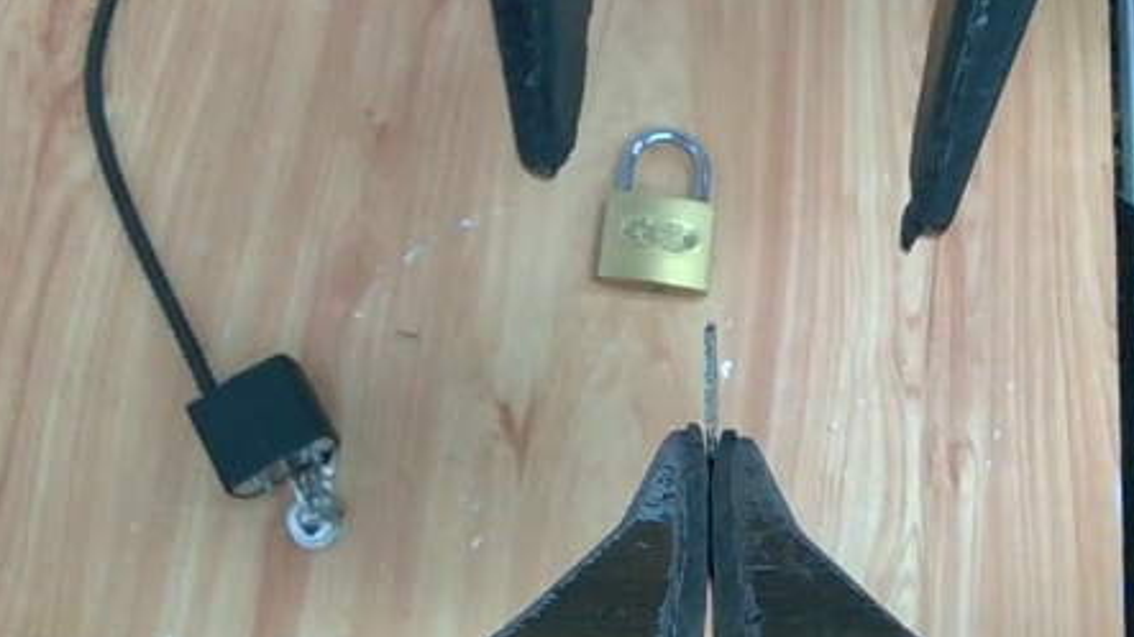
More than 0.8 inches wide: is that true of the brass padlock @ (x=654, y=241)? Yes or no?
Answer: Yes.
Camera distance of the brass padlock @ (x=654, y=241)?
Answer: About 14.5 inches.
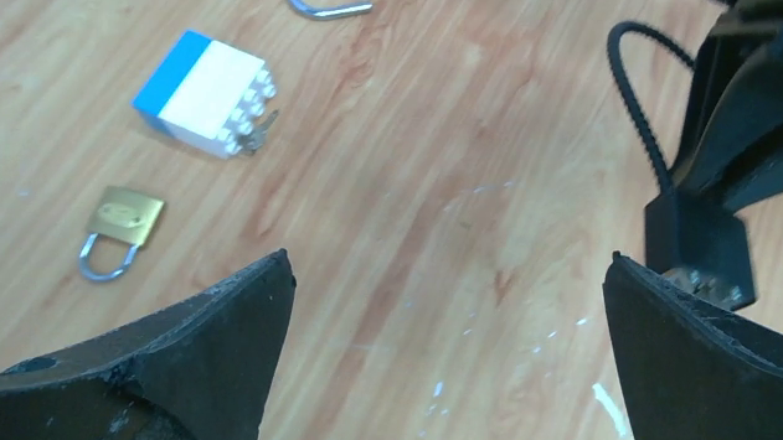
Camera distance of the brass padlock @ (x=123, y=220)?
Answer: About 12.8 inches.
